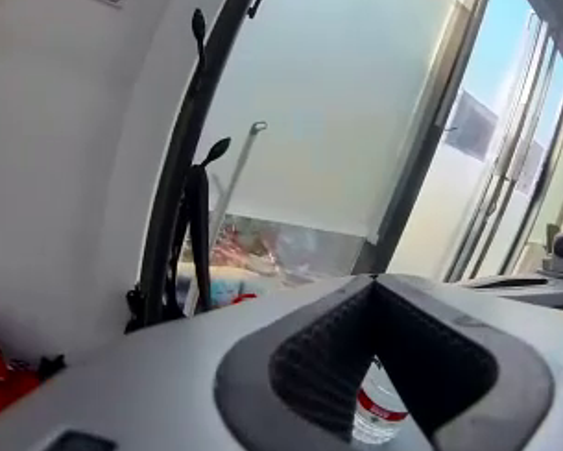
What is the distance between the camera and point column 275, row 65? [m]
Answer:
Estimated at 0.870 m.
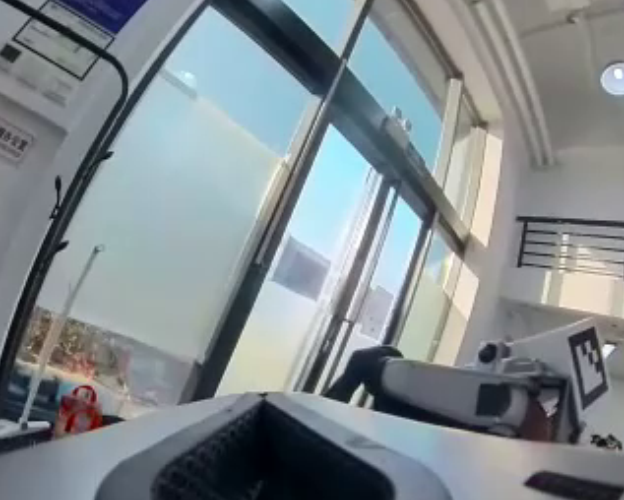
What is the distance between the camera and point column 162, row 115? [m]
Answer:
Estimated at 1.294 m.
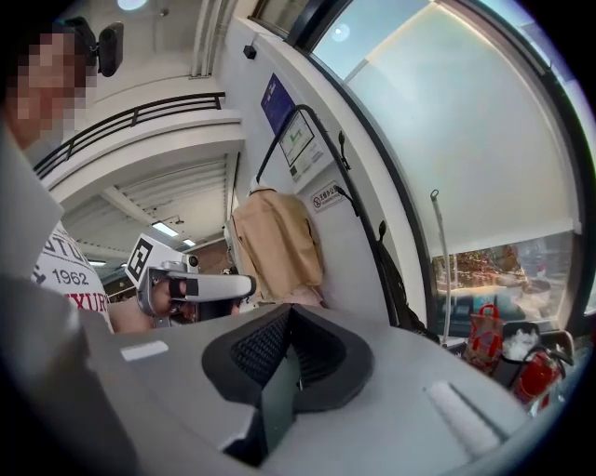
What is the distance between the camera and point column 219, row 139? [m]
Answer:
Estimated at 1.332 m.
